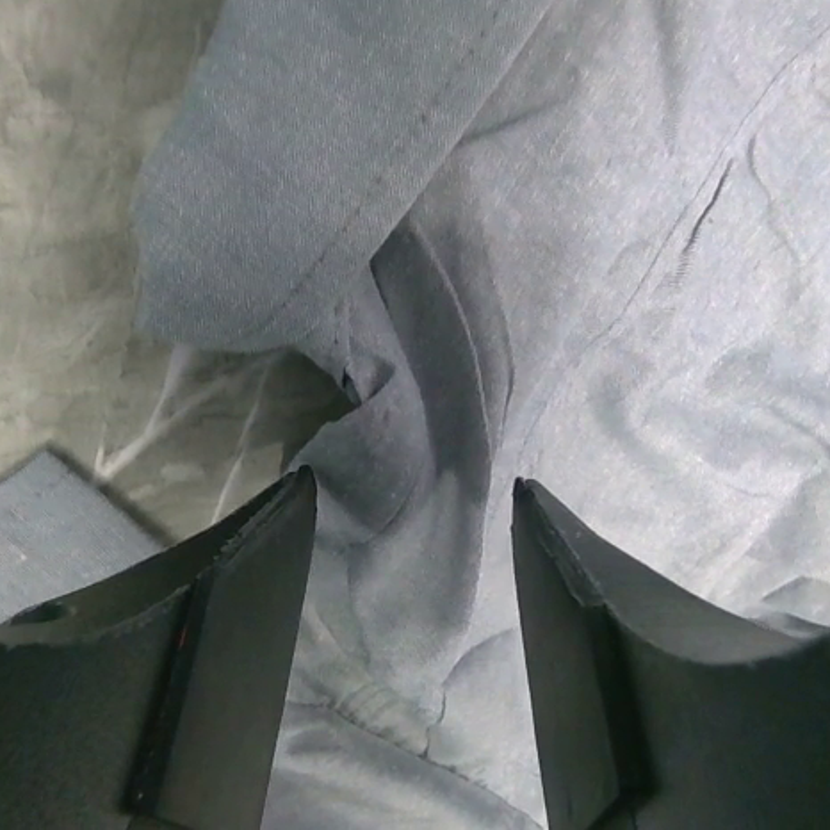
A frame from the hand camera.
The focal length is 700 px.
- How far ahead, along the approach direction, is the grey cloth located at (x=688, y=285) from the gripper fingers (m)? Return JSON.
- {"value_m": 0.066}
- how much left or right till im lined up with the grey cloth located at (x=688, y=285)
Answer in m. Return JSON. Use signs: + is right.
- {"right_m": 0.073}
